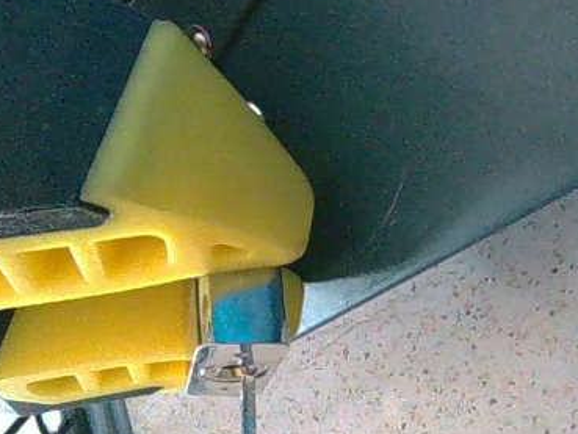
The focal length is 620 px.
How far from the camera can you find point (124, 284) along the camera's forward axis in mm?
91

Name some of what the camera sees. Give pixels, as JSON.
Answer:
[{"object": "thin blade", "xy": [249, 420]}]

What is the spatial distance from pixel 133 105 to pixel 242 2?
0.140 feet

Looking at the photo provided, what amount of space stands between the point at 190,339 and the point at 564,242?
0.616 ft

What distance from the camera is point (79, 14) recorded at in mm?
92

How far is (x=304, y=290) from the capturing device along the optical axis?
0.127m

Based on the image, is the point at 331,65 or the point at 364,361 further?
the point at 364,361

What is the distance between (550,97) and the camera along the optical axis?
8.3 cm

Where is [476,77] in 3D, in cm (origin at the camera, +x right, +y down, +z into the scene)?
(2.6, -1.9, 8.9)

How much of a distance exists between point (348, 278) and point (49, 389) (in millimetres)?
65

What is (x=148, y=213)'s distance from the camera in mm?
79

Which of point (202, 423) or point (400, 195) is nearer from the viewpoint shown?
point (400, 195)

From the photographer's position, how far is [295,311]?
119 mm

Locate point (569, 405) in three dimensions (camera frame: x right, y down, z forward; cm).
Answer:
(10.2, 6.9, 22.6)

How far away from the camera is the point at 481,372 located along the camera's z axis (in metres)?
0.256

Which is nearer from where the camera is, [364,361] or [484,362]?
[484,362]

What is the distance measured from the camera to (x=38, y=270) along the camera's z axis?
85 mm

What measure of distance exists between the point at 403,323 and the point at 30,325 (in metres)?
0.208
